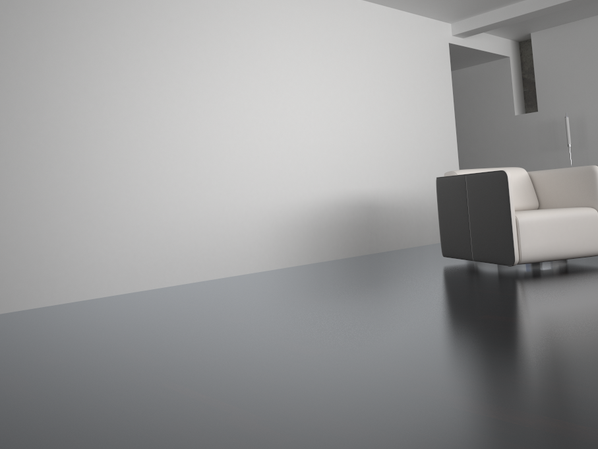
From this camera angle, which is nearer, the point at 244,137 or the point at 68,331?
the point at 68,331

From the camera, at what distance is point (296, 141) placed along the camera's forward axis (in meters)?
4.98

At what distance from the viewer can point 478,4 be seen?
19.5 ft

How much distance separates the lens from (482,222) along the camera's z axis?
3.96m

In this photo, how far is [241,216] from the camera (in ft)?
15.1

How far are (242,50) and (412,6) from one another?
2263 mm

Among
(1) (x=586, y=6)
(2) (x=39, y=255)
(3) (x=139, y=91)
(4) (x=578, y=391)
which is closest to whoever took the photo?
(4) (x=578, y=391)

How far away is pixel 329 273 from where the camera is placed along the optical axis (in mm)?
4371

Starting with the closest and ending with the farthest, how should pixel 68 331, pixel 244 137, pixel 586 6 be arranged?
pixel 68 331
pixel 244 137
pixel 586 6

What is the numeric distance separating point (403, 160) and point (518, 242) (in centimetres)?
238

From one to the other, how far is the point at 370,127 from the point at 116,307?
10.3 ft

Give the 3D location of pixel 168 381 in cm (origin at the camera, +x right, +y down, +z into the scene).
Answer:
(-41, 49, 191)

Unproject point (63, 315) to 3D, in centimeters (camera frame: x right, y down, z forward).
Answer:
(-130, 50, 327)

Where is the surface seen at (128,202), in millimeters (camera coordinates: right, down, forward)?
(-1167, -152, 3970)

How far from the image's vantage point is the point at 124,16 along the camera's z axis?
12.9ft

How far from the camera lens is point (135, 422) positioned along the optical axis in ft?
5.14

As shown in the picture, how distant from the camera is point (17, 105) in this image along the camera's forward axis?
137 inches

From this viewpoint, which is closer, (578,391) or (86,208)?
(578,391)

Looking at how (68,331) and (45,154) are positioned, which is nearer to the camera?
(68,331)

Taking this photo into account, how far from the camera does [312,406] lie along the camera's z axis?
1606 mm

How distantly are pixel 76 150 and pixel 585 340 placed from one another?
3.07m

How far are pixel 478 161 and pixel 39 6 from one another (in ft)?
19.9

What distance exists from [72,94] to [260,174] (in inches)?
63.4
